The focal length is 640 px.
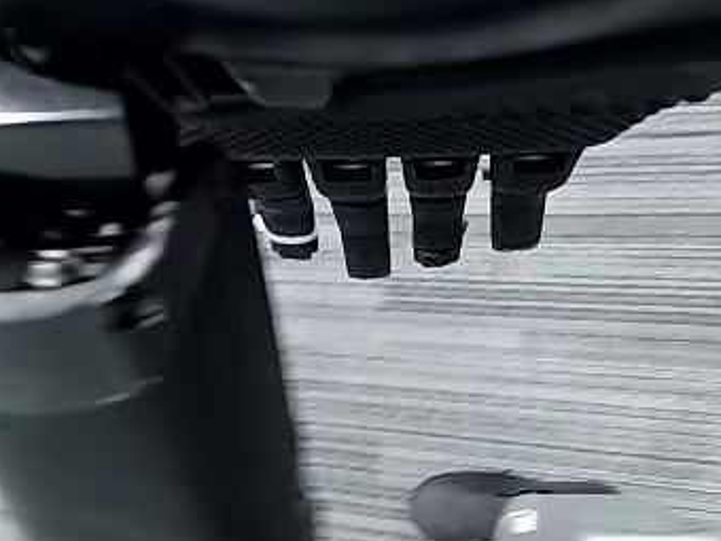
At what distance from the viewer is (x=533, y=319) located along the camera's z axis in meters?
0.545

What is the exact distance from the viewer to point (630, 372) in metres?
0.523

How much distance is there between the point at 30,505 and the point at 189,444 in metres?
0.016

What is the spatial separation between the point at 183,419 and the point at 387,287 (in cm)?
52.0

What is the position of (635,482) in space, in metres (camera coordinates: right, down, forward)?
(0.224, 0.173, 0.508)

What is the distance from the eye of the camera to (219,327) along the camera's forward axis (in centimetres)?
6.3

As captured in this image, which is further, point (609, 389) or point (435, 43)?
point (609, 389)

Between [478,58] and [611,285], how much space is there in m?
0.520

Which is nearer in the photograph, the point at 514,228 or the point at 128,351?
the point at 128,351

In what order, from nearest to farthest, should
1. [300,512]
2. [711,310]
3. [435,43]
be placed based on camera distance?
[435,43] → [300,512] → [711,310]

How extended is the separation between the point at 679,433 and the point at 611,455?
5.5 centimetres

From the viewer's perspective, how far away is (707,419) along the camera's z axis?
0.506m

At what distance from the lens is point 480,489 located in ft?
1.700

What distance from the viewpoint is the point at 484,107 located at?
0.067 m

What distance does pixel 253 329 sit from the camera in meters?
0.068

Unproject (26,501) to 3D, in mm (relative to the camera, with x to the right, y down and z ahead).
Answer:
(-32, 22, 60)

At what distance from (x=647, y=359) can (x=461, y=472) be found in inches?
7.13

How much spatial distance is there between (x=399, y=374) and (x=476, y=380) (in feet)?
0.221

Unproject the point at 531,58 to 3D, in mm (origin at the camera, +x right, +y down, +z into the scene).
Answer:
(15, -18, 57)

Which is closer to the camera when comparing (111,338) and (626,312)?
(111,338)

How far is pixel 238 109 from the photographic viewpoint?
0.064 m

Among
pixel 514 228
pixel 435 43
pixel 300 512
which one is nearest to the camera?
pixel 435 43

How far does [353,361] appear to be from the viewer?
1.886ft
